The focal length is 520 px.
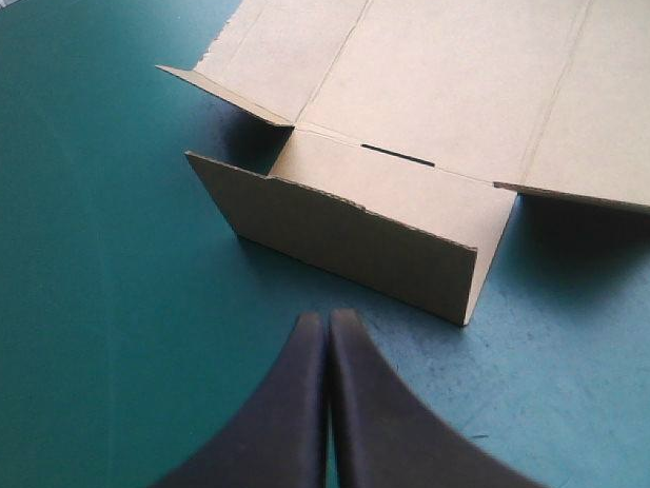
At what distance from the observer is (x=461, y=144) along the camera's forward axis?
14.97 inches

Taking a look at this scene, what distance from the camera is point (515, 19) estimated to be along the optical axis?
417 mm

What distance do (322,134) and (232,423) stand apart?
353mm

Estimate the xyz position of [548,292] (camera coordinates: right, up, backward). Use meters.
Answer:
(0.137, -0.029, -0.326)

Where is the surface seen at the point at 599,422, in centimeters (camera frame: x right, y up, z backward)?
(14.8, -9.6, -29.2)

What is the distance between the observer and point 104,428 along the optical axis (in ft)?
1.14

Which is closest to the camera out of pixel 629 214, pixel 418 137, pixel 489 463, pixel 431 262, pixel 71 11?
pixel 489 463

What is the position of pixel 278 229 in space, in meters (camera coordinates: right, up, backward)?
(-0.030, 0.010, -0.337)

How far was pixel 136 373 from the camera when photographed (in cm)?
36.0

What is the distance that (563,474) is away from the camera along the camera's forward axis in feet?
0.94

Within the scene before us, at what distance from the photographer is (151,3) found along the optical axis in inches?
20.83

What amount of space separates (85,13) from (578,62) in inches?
19.05

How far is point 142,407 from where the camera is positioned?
349 millimetres

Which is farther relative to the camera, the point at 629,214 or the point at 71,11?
the point at 71,11

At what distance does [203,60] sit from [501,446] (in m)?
0.39

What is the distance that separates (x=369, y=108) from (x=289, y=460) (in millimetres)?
374

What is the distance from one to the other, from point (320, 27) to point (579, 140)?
240mm

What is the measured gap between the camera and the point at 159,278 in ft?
1.27

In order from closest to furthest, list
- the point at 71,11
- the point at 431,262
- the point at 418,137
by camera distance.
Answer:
1. the point at 431,262
2. the point at 418,137
3. the point at 71,11

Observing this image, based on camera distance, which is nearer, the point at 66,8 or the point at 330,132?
the point at 330,132

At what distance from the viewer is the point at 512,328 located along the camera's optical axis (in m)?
0.32

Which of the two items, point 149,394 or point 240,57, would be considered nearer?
point 149,394

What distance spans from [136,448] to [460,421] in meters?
0.20
